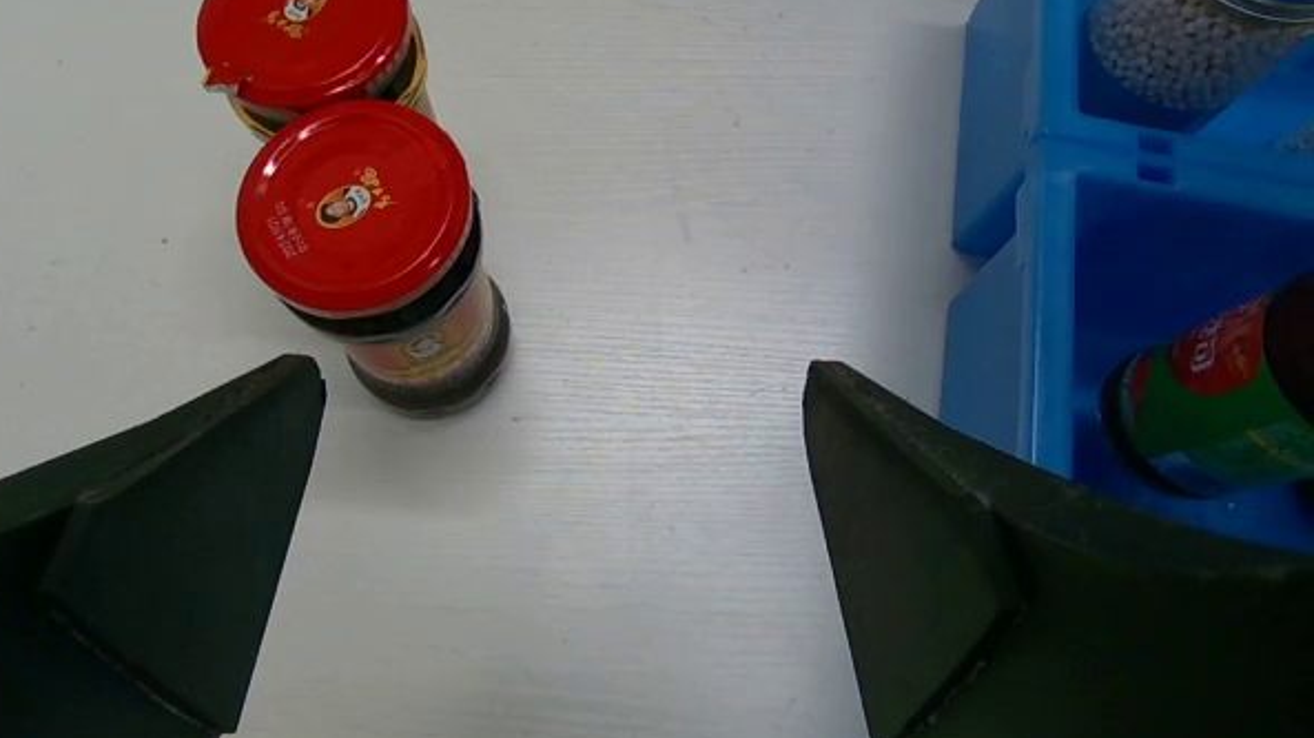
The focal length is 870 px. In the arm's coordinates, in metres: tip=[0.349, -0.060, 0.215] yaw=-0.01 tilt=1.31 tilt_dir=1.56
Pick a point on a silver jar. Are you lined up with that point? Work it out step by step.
Silver jar: at (1208, 5)
Going straight down, the gripper lands at: (564, 542)
Offset right in the image: about 0.193 m
Offset up in the image: about 0.139 m
Image right, in the arm's axes = (cos(yaw), sin(yaw)) = (cos(-0.01), sin(-0.01)) = (1.000, -0.010)
Image up, in the arm's axes = (-sin(yaw), cos(yaw)) = (0.010, 1.000)
Move = offset right * image right + offset up * image up = 0.193 * (1.000, -0.010) + 0.139 * (0.010, 1.000) = (0.194, 0.137) m
Target = tip + move = (0.349, -0.060) + (0.194, 0.137) = (0.543, 0.077) m
Distance to move = sqrt(0.194^2 + 0.137^2) = 0.237 m
Lined up (within 0.02 m)? 0.237 >= 0.02, so no
